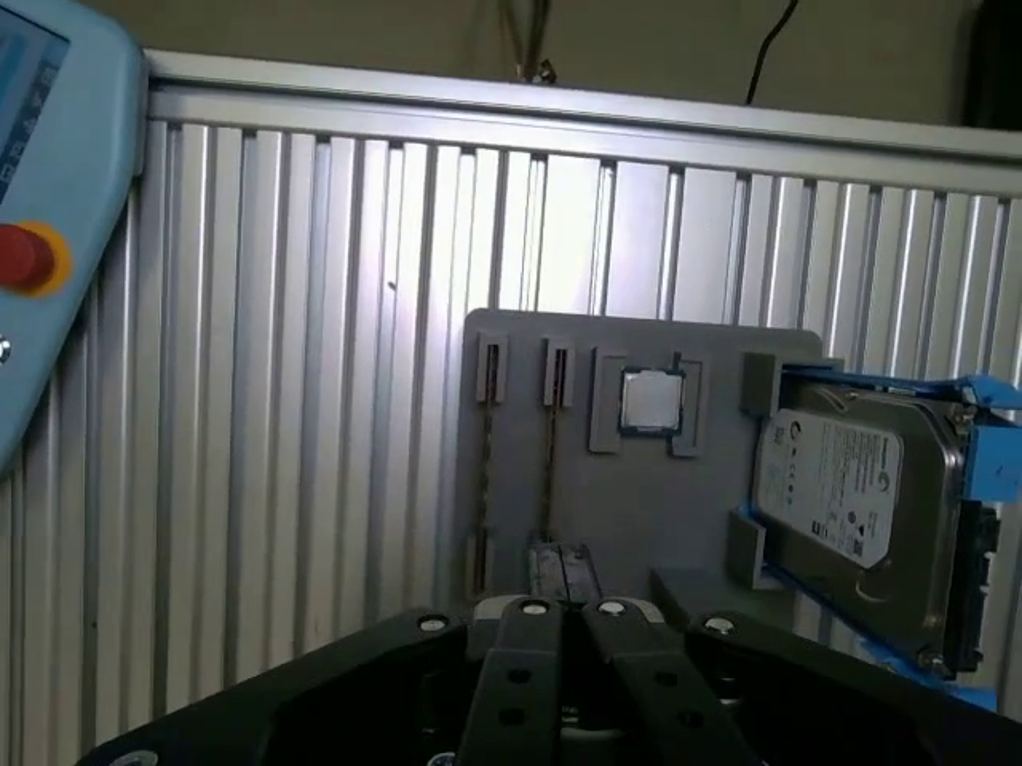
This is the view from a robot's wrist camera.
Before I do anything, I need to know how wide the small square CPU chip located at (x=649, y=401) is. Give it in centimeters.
3.3cm
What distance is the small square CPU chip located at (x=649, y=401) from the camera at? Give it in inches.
13.7in
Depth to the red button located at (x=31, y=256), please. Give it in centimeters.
29.3cm
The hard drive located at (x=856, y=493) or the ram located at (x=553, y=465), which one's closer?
The hard drive
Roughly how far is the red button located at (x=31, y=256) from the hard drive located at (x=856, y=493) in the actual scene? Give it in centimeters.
39.1cm
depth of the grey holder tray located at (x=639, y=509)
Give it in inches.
14.4in
